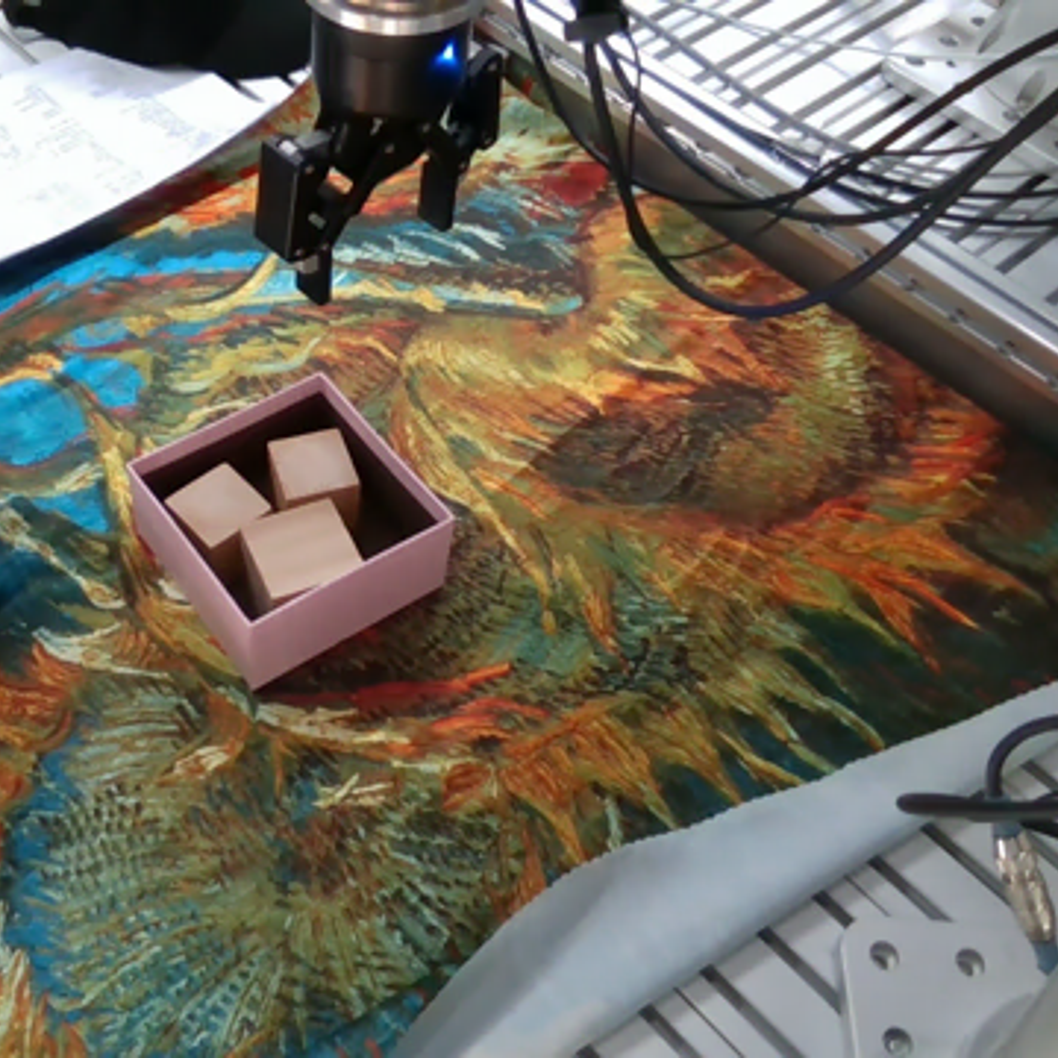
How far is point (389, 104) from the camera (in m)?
0.63
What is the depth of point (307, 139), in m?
0.64
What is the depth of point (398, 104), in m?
0.63
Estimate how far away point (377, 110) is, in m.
0.63
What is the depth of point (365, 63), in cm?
61.1
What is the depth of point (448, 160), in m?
0.71
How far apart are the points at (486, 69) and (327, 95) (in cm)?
9.8
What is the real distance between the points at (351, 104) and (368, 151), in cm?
3.5
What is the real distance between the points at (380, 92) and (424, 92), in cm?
2.1
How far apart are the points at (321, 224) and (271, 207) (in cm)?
2.6
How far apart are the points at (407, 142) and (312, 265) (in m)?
0.08
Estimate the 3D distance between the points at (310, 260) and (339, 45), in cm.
11.6
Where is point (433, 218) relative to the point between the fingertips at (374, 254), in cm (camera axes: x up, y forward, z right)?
2.3, 1.5, 3.3
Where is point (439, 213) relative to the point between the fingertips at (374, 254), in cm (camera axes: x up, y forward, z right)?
2.5, 0.9, 3.6
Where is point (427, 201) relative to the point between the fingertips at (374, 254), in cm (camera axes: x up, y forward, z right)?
3.2, 1.1, 3.0
